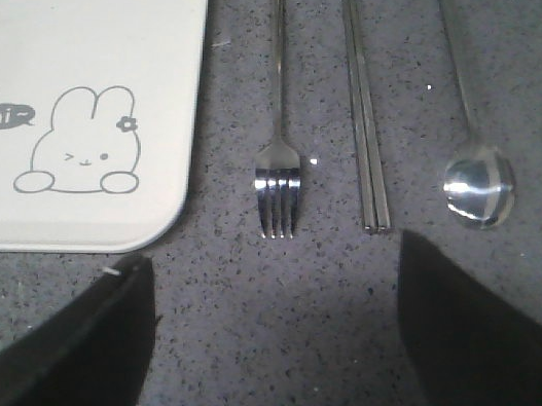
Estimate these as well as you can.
What distance is the rabbit drawing from the camera at (centimetres)? Roughly is fine.
29 cm.
How far should you strafe to line up with the rabbit drawing (centimetres)? Roughly is fine.
Left by 11 cm.
